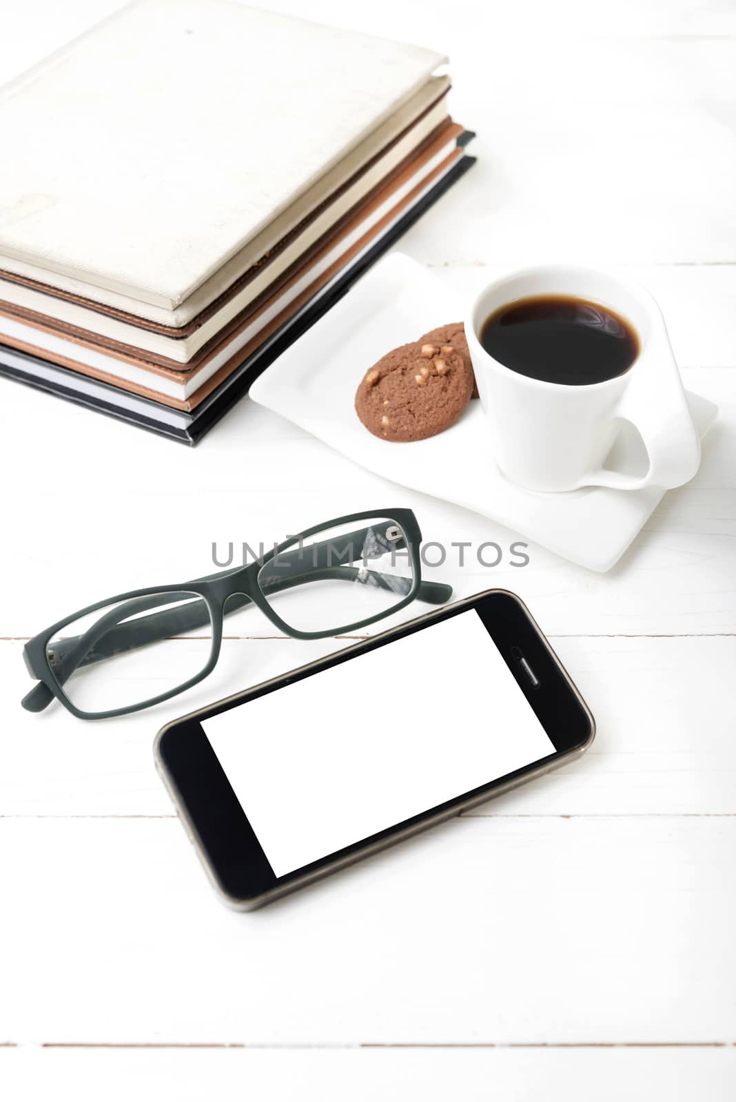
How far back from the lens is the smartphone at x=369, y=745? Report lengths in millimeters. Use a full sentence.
Relative to the camera, the smartphone at x=369, y=745 sits at a depth of 470 millimeters.
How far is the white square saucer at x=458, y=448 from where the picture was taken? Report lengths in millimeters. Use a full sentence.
The distance between the lens and the white square saucer at x=458, y=448 is 545 millimeters.
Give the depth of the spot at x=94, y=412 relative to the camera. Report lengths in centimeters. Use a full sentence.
Relative to the camera, the spot at x=94, y=412 sits at a depth of 58.4 centimeters.
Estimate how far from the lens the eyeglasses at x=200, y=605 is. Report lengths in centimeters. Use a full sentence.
The eyeglasses at x=200, y=605 appears at a camera distance of 51.5 centimeters.
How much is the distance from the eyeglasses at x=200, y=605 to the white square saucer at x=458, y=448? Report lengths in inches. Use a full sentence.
As the crow flies, the eyeglasses at x=200, y=605 to the white square saucer at x=458, y=448 is 4.4 inches.
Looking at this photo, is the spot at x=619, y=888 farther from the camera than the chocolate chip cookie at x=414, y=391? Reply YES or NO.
NO.
